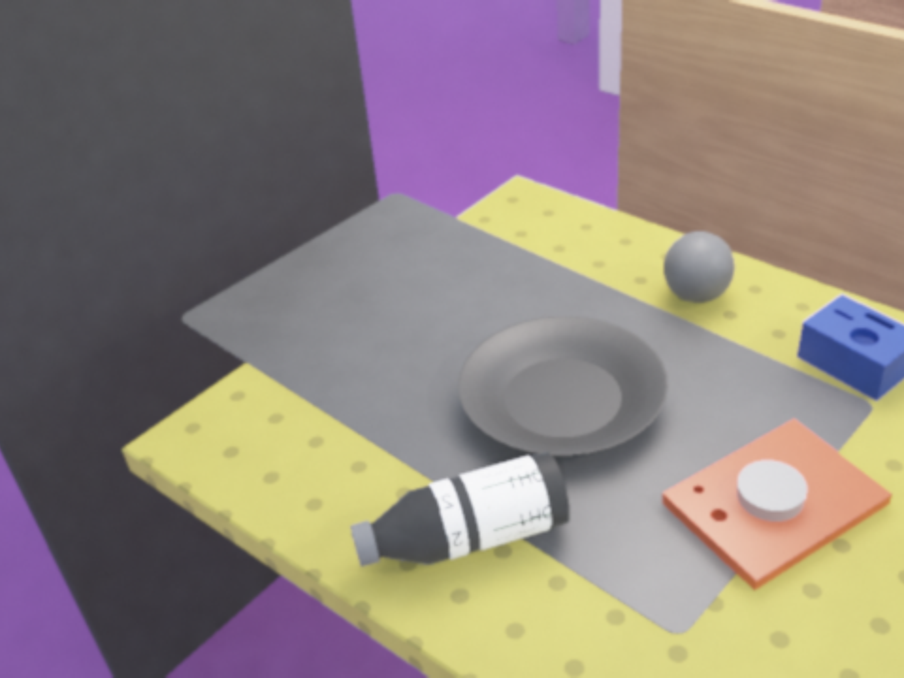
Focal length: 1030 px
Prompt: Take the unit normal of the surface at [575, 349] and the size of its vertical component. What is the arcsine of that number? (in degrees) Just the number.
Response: 65

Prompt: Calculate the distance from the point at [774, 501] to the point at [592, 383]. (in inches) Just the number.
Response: 8

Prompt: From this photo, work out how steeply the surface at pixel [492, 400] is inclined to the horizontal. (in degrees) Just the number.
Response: 26

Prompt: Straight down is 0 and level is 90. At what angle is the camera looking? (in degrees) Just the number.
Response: 51

